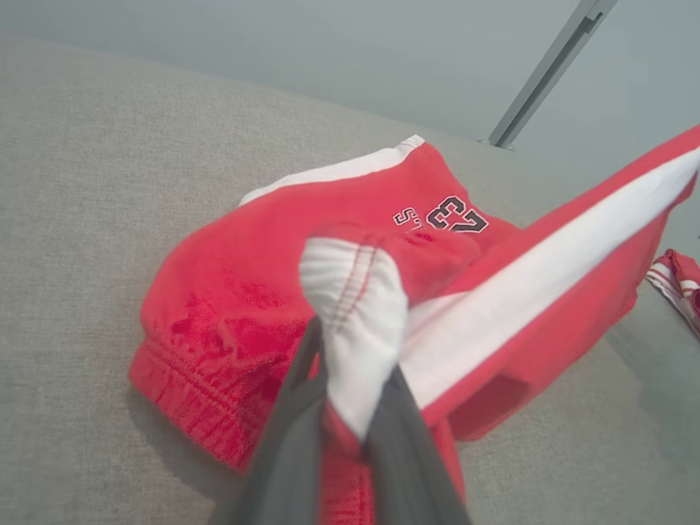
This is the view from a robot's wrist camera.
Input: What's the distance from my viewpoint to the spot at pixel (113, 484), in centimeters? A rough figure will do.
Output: Maybe 14 cm.
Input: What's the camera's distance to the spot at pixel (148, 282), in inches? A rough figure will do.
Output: The depth is 8 in.
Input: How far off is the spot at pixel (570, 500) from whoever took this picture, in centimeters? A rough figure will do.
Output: That's 20 cm.
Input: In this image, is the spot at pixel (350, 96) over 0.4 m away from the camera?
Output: yes
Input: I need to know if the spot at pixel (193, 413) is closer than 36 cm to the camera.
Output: yes
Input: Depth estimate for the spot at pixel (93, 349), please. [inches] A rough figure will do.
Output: 7 in or so.
